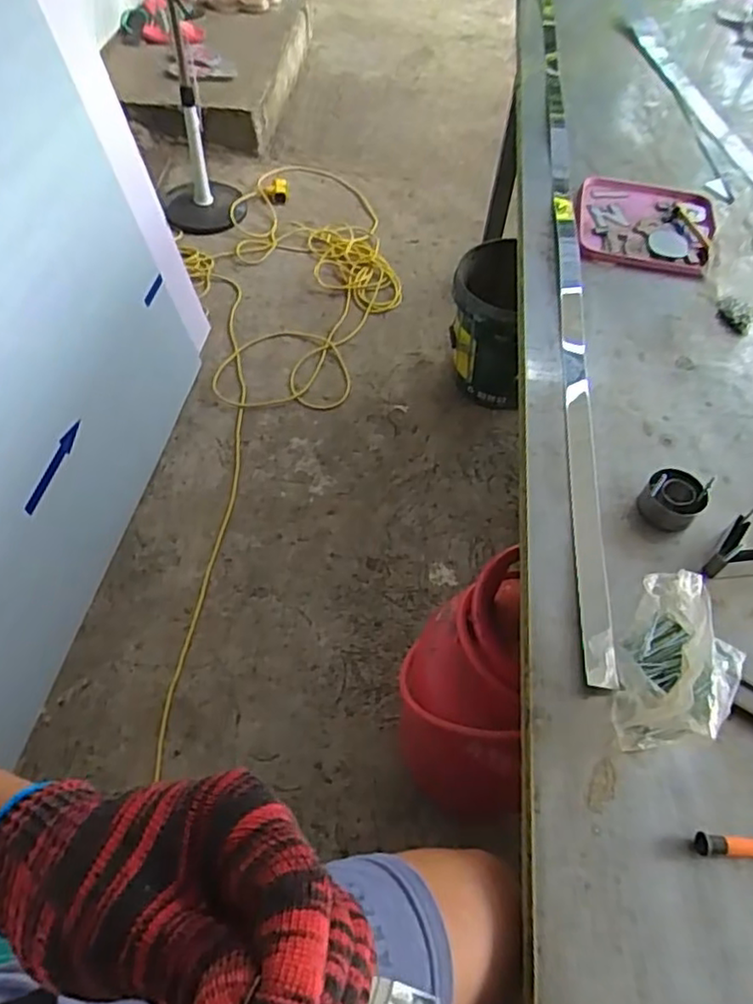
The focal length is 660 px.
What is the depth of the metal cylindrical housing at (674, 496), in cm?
62.3
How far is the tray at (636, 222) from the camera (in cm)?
91.1
